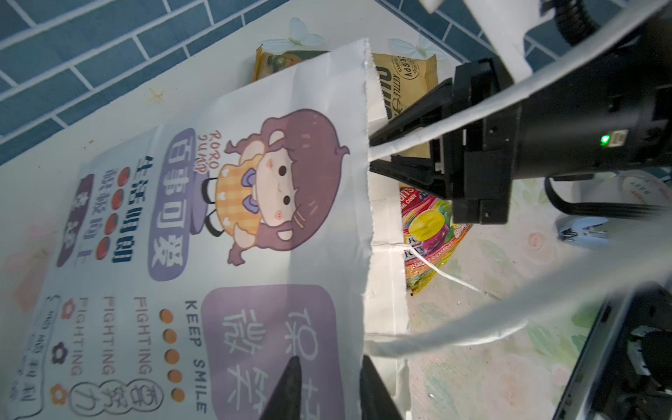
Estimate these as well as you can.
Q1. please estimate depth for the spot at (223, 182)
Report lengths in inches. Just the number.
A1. 5.5

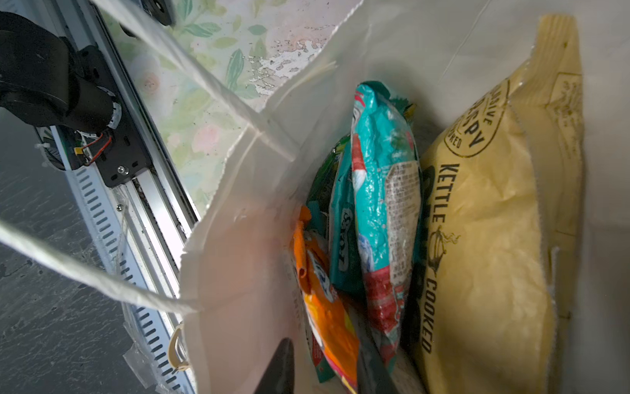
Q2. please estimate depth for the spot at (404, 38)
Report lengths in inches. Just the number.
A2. 5.0

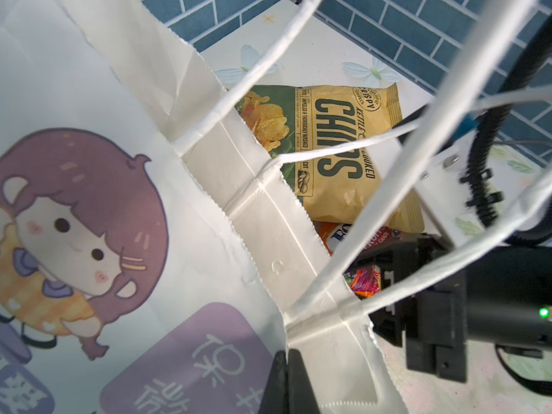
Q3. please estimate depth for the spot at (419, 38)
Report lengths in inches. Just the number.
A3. 18.9

